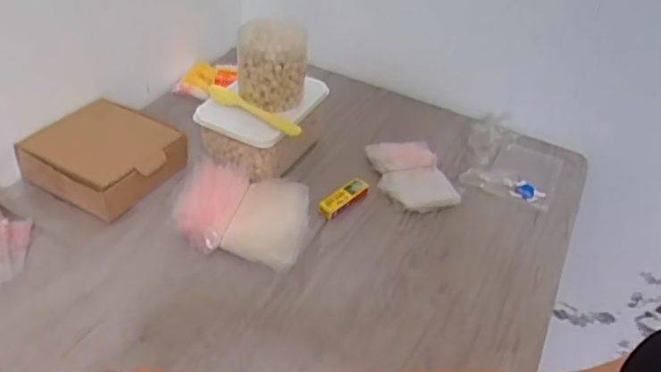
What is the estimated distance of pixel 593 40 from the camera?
36.17 inches

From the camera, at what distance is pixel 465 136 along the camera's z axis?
1.10 metres

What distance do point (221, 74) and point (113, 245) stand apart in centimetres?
43.2

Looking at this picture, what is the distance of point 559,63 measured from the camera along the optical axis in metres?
0.96

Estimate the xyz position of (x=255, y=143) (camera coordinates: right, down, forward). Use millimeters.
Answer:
(-104, -59, 802)

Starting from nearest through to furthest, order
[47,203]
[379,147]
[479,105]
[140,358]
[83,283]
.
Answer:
[140,358]
[83,283]
[47,203]
[379,147]
[479,105]

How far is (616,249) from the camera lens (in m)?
1.20

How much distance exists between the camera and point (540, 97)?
40.06 inches

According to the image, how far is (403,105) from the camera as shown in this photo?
3.800 ft

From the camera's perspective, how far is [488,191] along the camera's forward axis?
93.7cm

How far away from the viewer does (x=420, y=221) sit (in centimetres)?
86.6

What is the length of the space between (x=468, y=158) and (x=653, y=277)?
19.92 inches

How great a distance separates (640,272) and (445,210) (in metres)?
0.58

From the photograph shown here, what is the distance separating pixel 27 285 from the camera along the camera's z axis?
0.68 metres

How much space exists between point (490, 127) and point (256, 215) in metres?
0.52

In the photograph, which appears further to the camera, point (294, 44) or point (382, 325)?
point (294, 44)

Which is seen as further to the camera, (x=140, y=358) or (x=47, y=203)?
(x=47, y=203)

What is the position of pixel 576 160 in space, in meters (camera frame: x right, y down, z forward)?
(0.440, -0.046, 1.039)

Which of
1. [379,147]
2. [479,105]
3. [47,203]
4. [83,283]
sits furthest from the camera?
[479,105]

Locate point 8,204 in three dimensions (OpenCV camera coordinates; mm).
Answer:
(-423, 24, 764)

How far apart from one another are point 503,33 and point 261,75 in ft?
1.25

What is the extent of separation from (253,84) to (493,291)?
1.444ft
